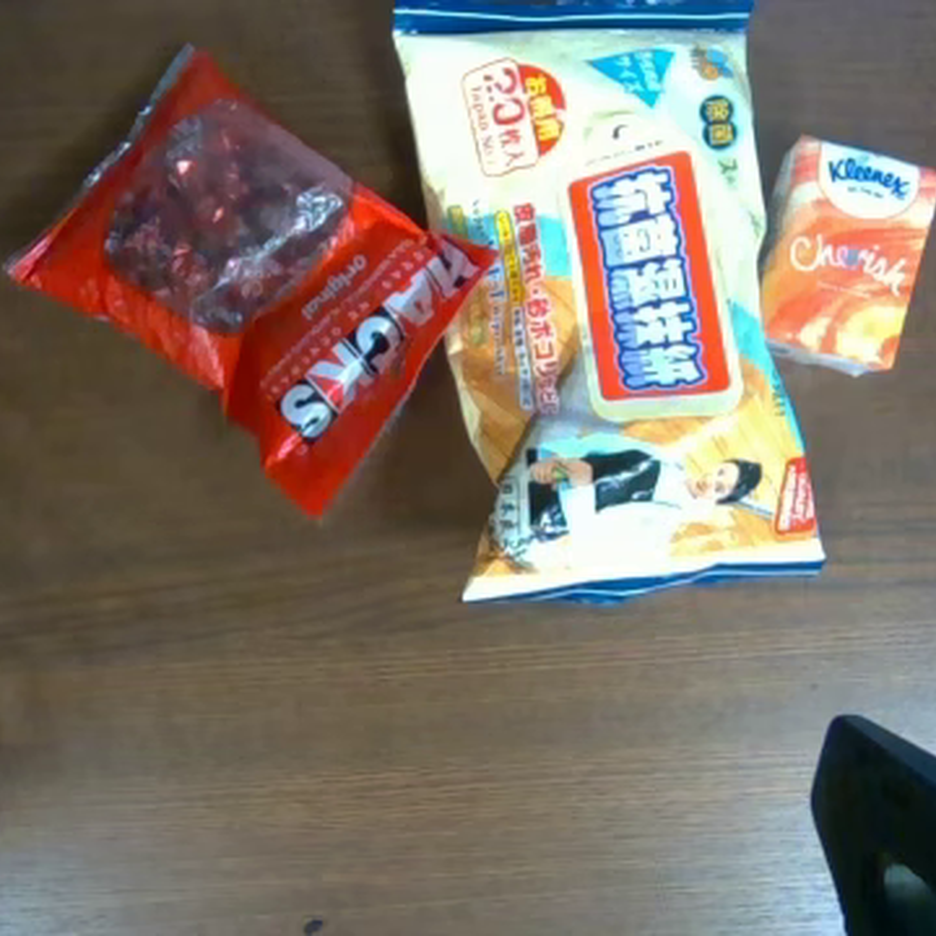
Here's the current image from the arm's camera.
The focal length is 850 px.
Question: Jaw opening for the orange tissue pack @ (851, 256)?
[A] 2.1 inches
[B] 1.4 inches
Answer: [A] 2.1 inches

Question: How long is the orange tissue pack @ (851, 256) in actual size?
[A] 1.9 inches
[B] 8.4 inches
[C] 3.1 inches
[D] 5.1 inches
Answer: [C] 3.1 inches

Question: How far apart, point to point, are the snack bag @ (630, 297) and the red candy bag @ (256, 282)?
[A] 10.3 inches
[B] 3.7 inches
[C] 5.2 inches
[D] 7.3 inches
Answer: [C] 5.2 inches

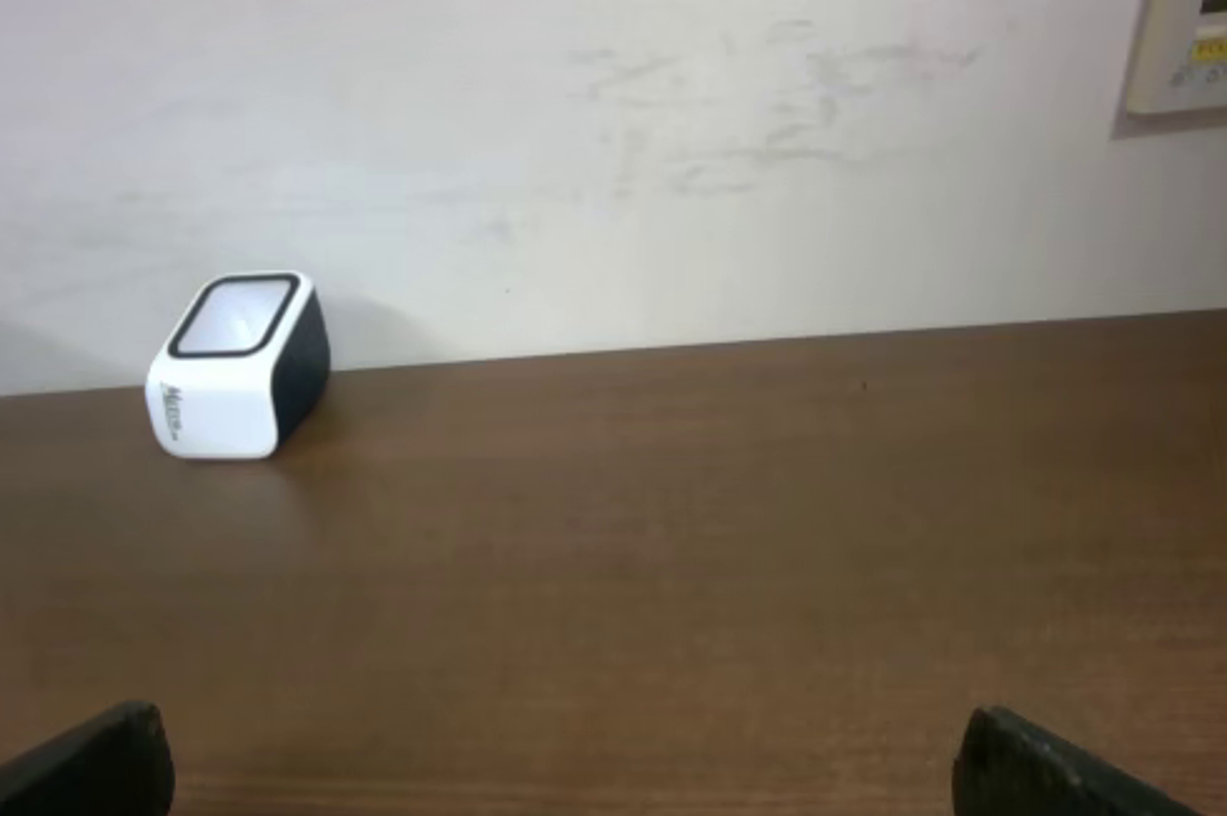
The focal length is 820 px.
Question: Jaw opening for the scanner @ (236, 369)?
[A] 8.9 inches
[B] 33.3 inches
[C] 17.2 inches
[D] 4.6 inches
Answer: [D] 4.6 inches

